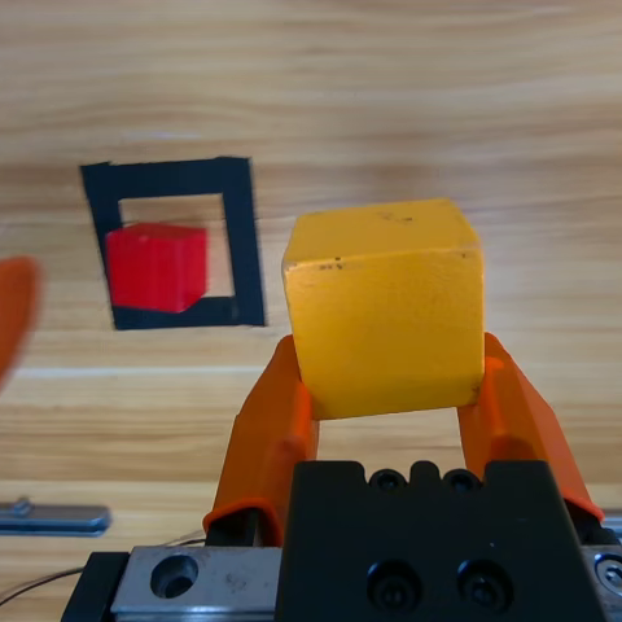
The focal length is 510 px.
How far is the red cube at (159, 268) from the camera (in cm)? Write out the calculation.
Real size ~ 5.5 cm
Opposite edges: (106, 268), (207, 268)
Size in the image = 207 - 106 = 101 px
Distance from the camera = focal length * real size / size in the image = 510 * 5.5 / 101 = 27.8 cm
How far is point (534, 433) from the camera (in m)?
0.10
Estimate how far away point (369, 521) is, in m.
0.07
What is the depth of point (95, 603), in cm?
7.3
